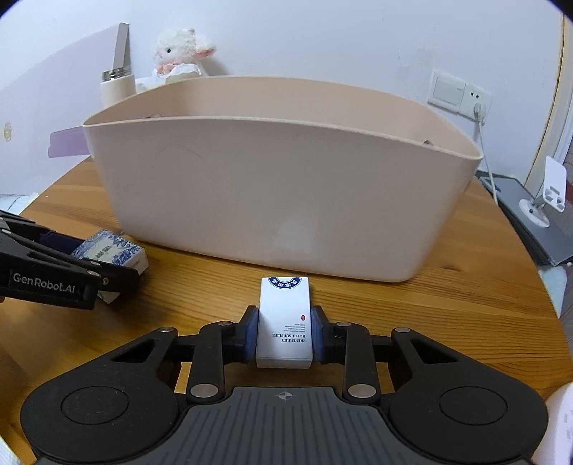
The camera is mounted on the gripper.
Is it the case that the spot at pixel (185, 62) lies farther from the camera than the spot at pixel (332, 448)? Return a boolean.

true

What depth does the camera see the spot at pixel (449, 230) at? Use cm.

26.3

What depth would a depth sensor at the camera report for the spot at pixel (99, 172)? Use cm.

16.2

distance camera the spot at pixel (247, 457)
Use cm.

3.8

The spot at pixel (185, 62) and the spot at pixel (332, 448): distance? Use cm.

62.9

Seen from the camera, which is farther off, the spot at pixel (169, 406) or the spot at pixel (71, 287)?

spot at pixel (71, 287)

